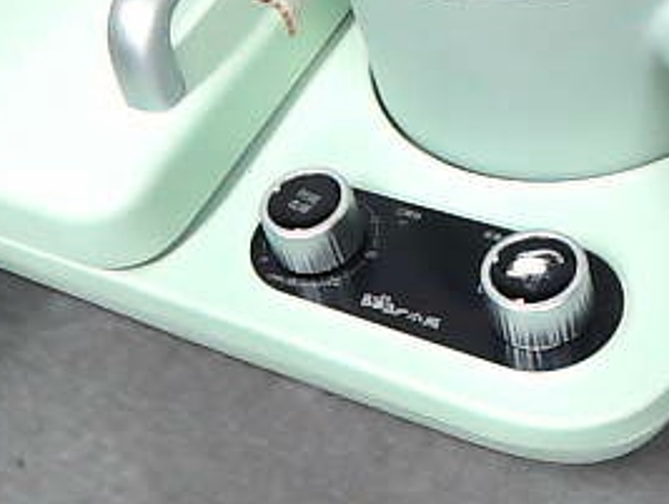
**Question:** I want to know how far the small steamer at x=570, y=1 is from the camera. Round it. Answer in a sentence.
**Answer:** The small steamer at x=570, y=1 appears at a camera distance of 33 cm.

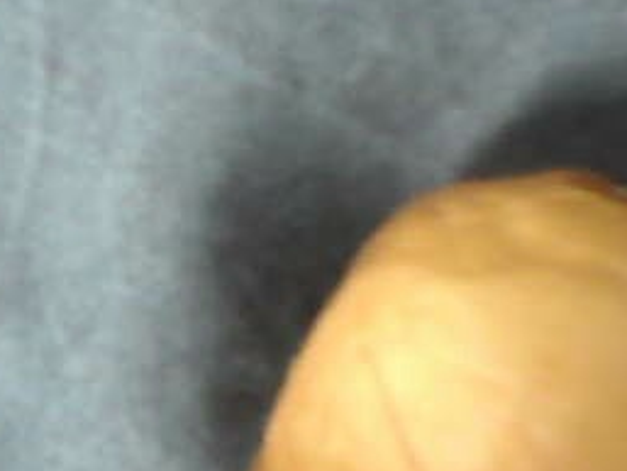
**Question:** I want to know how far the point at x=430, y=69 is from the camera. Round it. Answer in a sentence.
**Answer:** The point at x=430, y=69 appears at a camera distance of 13 cm.

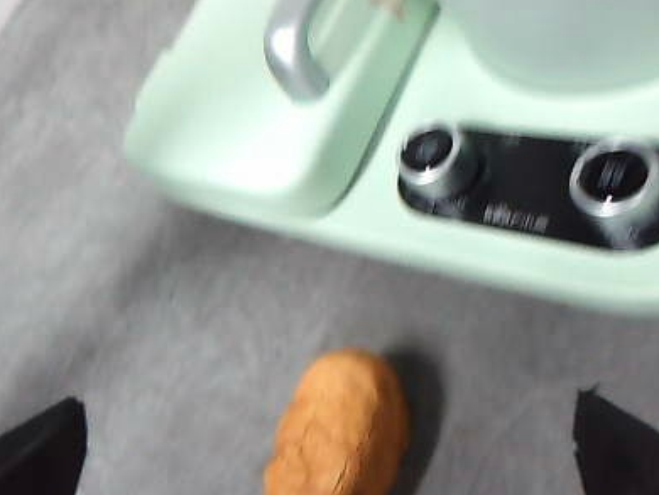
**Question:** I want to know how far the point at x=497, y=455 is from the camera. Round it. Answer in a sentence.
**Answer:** The point at x=497, y=455 appears at a camera distance of 34 cm.

